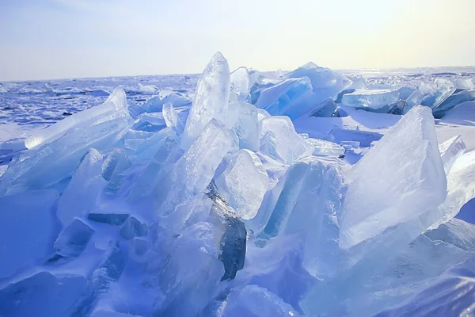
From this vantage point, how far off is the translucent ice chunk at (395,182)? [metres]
roughly 1.67 m
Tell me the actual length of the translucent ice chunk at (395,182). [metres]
roughly 0.70 m
